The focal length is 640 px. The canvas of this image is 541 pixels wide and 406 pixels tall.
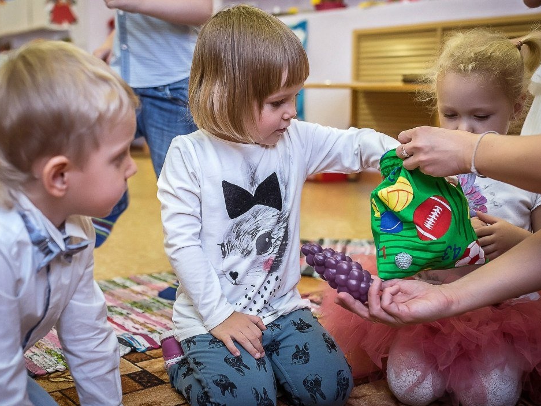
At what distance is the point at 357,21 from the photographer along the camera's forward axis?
4035 mm

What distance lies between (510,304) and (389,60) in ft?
9.54

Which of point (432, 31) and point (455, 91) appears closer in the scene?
point (455, 91)

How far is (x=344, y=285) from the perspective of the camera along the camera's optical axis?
1.03 meters

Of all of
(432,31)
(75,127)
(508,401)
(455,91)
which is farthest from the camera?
(432,31)

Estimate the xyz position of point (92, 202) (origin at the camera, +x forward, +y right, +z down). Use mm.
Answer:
(840, -233, -1)

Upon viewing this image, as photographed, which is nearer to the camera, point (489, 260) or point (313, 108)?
point (489, 260)

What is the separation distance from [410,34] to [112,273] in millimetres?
2375

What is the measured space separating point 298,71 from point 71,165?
1.61 feet

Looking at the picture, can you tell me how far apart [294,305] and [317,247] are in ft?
0.64

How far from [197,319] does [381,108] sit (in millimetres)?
3028

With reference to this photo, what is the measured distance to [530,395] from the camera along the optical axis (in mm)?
1154

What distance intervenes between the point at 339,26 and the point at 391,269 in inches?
132

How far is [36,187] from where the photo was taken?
2.71ft

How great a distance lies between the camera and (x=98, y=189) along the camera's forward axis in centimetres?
83

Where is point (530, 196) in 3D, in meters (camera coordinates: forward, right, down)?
(1.34, 0.54, -0.01)

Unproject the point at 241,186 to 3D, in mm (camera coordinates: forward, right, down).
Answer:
(1173, -53, -30)

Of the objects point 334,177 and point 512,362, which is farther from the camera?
point 334,177

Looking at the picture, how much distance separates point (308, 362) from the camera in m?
1.14

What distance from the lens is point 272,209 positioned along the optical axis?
120cm

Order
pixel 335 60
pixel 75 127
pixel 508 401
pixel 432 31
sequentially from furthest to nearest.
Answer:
pixel 335 60
pixel 432 31
pixel 508 401
pixel 75 127

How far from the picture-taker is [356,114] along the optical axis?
4104 millimetres

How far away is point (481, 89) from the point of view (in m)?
1.28
